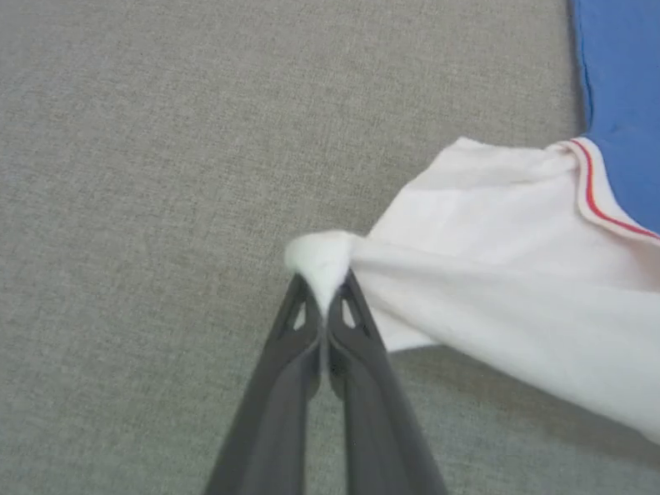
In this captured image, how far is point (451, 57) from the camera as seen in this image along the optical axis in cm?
20.4

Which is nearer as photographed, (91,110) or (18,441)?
(18,441)

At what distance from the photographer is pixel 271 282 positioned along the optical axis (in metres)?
0.15

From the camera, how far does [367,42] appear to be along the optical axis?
204 millimetres

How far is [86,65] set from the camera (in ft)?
0.60

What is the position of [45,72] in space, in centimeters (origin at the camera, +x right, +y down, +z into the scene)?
(-13.2, -8.1, 17.9)

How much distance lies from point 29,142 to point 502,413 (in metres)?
0.21

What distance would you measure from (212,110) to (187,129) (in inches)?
0.57

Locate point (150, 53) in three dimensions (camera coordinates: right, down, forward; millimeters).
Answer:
(-85, -92, 188)

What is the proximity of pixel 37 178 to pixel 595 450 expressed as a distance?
0.739 feet

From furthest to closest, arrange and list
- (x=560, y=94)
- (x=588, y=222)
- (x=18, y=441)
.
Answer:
(x=560, y=94) → (x=588, y=222) → (x=18, y=441)

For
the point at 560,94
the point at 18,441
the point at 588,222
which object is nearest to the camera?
the point at 18,441

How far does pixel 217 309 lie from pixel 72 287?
2.07 inches

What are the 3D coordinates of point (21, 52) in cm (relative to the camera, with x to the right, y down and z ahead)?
(-14.8, -9.4, 18.4)

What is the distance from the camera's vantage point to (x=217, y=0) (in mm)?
210

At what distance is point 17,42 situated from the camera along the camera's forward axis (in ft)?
0.61

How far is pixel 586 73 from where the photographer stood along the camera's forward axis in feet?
0.67

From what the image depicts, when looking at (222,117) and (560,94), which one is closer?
(222,117)

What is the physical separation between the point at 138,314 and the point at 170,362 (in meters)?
0.02

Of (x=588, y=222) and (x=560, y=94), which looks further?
(x=560, y=94)

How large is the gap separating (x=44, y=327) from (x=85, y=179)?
59mm

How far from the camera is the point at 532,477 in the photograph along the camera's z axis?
129mm

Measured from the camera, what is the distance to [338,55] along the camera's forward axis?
19.7 cm
